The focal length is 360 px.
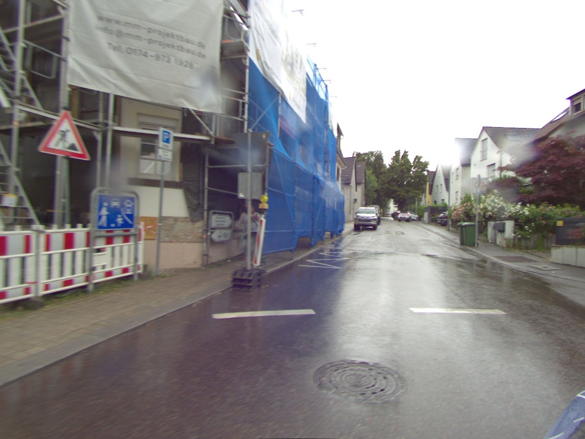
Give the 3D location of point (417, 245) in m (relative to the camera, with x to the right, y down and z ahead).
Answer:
(5.57, 1.11, 16.10)

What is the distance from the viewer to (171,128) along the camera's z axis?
890 centimetres

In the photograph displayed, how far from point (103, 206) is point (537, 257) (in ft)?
43.2

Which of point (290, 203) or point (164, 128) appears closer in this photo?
point (164, 128)

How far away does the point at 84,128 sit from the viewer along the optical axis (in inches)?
296

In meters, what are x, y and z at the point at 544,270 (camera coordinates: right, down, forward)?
(6.86, 1.34, 9.79)

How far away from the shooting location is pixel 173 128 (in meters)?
8.91

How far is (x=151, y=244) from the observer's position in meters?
8.50

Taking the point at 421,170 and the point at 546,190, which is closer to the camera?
the point at 546,190

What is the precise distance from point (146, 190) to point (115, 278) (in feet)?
7.57

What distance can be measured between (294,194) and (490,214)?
1246 centimetres

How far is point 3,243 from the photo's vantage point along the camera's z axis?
474 centimetres

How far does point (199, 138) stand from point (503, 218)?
46.5 ft

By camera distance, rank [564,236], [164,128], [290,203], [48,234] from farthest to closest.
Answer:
[564,236], [290,203], [164,128], [48,234]

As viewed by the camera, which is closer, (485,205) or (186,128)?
(186,128)

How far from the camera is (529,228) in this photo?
15552 mm

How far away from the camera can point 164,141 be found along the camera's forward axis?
24.5 ft

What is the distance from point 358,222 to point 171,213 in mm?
21611

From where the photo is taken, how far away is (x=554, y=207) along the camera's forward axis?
1492cm

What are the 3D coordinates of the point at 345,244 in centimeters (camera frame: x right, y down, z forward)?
(225, 104, 1542)

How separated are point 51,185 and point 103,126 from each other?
2605 mm

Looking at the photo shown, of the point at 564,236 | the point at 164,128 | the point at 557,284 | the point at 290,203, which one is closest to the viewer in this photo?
the point at 164,128

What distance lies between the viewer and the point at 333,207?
18.1m
